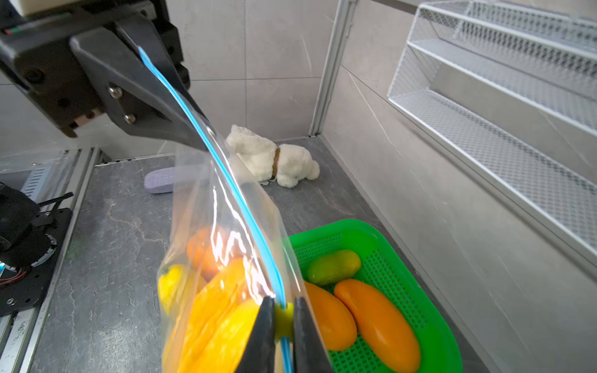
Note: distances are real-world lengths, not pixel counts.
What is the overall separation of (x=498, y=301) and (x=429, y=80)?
15.46 inches

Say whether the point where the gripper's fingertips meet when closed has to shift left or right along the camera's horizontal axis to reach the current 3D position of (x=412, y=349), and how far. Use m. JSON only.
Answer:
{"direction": "right", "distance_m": 0.188}

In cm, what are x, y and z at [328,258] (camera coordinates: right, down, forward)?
(8.2, 13.4, 41.6)

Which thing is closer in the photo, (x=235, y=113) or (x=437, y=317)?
(x=437, y=317)

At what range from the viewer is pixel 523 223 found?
12.75 inches

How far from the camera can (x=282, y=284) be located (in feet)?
0.30

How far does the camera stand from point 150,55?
0.407 feet

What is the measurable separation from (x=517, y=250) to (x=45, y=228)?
2.841 feet

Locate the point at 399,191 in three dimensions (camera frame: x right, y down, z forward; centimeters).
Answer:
(28.5, 1.2, 53.1)

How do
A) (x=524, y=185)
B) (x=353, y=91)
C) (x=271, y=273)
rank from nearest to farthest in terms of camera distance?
(x=271, y=273) < (x=524, y=185) < (x=353, y=91)

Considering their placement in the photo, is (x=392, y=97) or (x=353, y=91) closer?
(x=392, y=97)

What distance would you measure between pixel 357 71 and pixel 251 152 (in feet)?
1.26

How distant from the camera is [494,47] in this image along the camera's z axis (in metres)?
0.31

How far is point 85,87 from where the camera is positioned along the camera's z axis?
0.13m

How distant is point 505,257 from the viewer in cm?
35.1

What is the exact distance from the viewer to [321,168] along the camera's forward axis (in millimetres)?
668

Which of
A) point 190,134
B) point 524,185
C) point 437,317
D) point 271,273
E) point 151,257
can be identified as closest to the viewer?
point 271,273

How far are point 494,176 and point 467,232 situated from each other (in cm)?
19.6

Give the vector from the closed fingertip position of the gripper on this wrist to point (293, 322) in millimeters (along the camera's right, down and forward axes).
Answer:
(2, -1, -13)

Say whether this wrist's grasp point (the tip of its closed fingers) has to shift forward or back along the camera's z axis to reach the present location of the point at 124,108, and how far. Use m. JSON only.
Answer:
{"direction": "forward", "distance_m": 0.043}

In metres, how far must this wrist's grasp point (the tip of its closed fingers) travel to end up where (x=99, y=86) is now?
0.16

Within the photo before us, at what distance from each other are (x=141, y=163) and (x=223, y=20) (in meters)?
0.42

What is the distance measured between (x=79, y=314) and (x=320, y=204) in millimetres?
517

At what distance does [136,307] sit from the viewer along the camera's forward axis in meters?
0.37

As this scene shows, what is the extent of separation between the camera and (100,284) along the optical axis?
1.265 ft

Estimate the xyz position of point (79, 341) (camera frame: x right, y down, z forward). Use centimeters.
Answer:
(-33.0, 23.0, 33.1)
